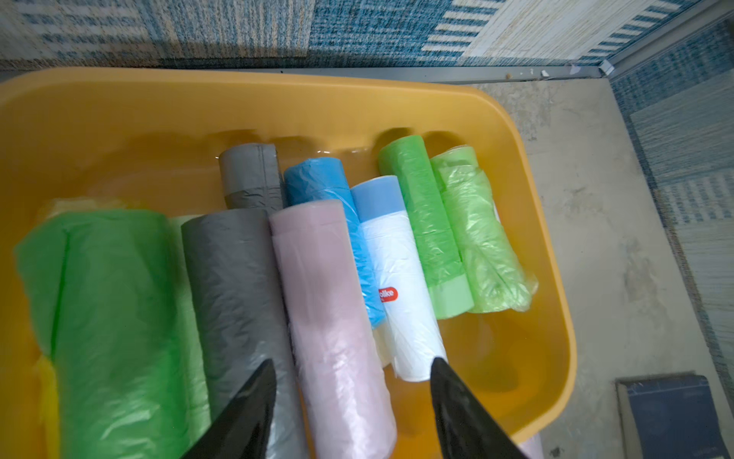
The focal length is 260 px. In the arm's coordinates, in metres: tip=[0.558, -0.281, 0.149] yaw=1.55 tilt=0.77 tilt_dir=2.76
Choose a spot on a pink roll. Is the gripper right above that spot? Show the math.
Pink roll: at (329, 310)
Spot straight below the gripper: (329, 346)
Offset right in the picture ≈ 0.000 m
Offset up in the picture ≈ 0.016 m
Picture right, in the arm's axes = (cos(yaw), sin(yaw)) = (cos(1.55), sin(1.55)) = (0.021, 1.000)
Picture up, in the arm's axes = (-sin(yaw), cos(yaw)) = (-1.000, 0.021)
Move = offset right * picture right + offset up * picture up = 0.000 * (0.021, 1.000) + 0.016 * (-1.000, 0.021) = (-0.016, 0.000) m
Goal = tip + move = (0.558, -0.281) + (-0.016, 0.000) = (0.542, -0.281) m
Distance to move = sqrt((-0.016)^2 + 0.000^2) = 0.016 m
Lined up (within 0.02 m)? 0.016 < 0.02, so yes
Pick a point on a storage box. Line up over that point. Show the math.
Storage box: at (278, 83)
Spot straight below the gripper: (329, 346)
Offset right in the picture ≈ -0.035 m
Offset up in the picture ≈ 0.140 m
Picture right, in the arm's axes = (cos(yaw), sin(yaw)) = (cos(1.55), sin(1.55)) = (0.021, 1.000)
Picture up, in the arm's axes = (-sin(yaw), cos(yaw)) = (-1.000, 0.021)
Move = offset right * picture right + offset up * picture up = -0.035 * (0.021, 1.000) + 0.140 * (-1.000, 0.021) = (-0.141, -0.032) m
Goal = tip + move = (0.558, -0.281) + (-0.141, -0.032) = (0.417, -0.313) m
Distance to move = sqrt((-0.141)^2 + (-0.032)^2) = 0.145 m
Already lined up (within 0.02 m)? 0.145 >= 0.02, so no
